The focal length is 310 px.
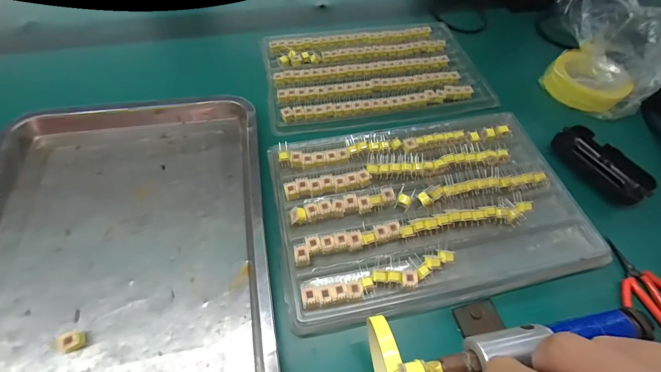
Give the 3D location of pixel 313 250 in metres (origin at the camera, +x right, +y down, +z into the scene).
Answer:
(-0.016, 0.061, 0.293)

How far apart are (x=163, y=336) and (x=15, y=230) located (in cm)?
19.7

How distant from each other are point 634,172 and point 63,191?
66.0 centimetres

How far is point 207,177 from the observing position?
0.360 m

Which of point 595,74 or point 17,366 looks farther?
point 595,74

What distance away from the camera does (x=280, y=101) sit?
1.392 ft

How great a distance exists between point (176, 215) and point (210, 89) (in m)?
0.549

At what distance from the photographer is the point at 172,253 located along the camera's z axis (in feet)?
1.019

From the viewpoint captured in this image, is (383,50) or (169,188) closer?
(169,188)

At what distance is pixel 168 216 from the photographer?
33.4 cm

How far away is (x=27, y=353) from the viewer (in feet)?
0.850

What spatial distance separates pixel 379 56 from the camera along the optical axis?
48.3 centimetres

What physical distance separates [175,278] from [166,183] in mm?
116

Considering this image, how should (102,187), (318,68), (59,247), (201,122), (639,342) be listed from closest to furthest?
(639,342) < (59,247) < (102,187) < (201,122) < (318,68)

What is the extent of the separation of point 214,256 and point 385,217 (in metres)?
0.186

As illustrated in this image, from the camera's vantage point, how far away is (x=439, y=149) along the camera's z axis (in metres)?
0.372

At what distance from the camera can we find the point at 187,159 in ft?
1.219

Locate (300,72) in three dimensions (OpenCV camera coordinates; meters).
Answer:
(-0.043, -0.164, 0.440)

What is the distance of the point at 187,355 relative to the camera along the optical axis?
0.261m

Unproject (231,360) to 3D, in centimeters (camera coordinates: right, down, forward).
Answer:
(-8.3, 14.7, 25.7)

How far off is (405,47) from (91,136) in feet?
1.504

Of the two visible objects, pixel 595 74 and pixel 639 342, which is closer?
pixel 639 342

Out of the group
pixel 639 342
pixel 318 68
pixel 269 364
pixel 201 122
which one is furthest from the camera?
pixel 318 68
